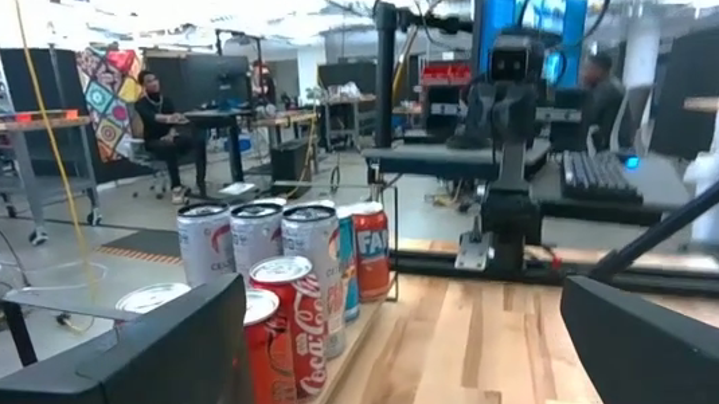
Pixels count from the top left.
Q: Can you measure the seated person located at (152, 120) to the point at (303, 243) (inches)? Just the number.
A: 173.4
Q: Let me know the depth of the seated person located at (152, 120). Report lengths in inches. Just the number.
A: 168.1
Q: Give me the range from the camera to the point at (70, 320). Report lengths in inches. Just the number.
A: 92.2
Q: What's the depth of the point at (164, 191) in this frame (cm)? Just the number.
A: 499.7
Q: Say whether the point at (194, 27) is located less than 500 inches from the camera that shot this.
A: Yes
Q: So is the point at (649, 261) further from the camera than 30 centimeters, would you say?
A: Yes
